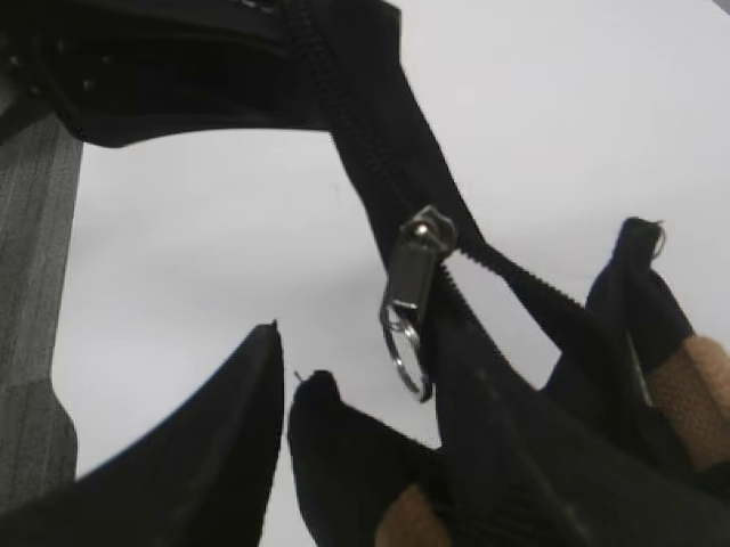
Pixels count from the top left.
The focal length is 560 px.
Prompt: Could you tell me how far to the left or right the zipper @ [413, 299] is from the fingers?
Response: Right 0.010 metres.

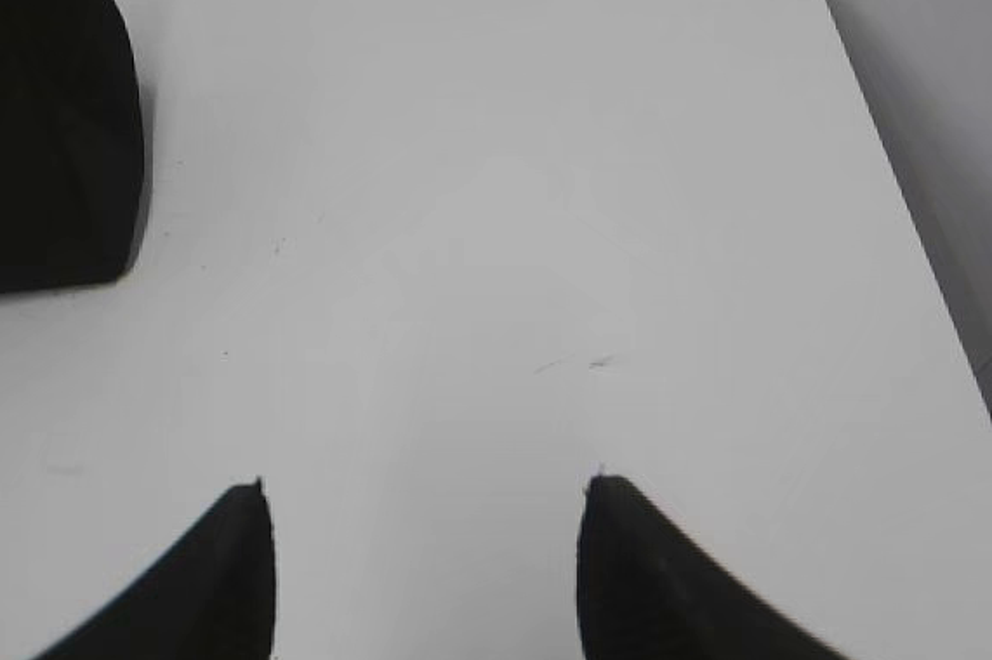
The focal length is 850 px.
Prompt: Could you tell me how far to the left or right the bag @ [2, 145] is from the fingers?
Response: Left 0.165 metres.

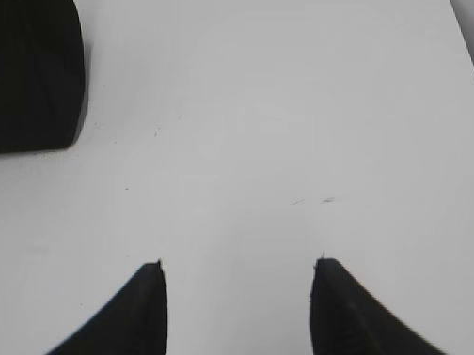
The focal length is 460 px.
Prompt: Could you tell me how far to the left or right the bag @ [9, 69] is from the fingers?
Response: Left 0.164 metres.

